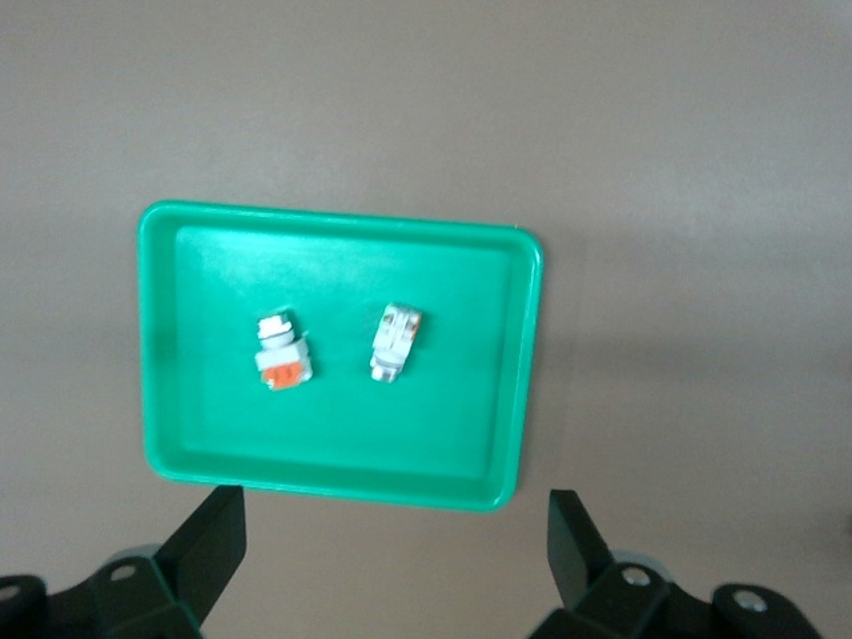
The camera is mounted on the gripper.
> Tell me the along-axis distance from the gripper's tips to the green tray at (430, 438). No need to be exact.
12 in
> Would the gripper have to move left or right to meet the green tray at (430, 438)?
right
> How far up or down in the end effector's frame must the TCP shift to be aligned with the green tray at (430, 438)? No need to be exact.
down by 3 in
